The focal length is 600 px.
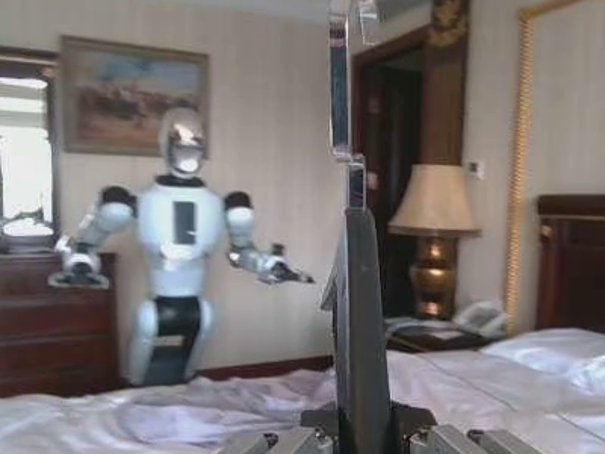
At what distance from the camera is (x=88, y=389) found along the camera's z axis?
2.980m

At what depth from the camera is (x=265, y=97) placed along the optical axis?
380.8 centimetres

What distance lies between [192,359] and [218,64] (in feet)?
6.587

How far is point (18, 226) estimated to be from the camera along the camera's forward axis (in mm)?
3208

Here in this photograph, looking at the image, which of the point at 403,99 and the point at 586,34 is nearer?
the point at 586,34

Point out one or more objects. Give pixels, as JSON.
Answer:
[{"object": "black clothes hanger", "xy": [360, 324]}]

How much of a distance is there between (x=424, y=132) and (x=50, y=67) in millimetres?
1994

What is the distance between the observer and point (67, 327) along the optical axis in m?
2.929

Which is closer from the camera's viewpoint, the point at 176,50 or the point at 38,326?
the point at 38,326

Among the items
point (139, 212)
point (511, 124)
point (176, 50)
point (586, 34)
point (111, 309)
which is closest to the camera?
point (139, 212)

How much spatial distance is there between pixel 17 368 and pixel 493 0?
111.16 inches

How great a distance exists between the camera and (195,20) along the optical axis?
11.849 ft

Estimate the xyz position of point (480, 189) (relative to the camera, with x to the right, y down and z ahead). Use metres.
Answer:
(0.862, -0.176, 2.878)

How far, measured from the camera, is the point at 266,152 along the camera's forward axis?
3.830 m

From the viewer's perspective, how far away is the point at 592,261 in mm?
2225

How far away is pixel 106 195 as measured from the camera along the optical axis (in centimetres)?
196.8

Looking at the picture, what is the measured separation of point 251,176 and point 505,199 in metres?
1.657

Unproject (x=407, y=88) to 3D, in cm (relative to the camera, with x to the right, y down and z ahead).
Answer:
(68.7, -89.0, 394.1)
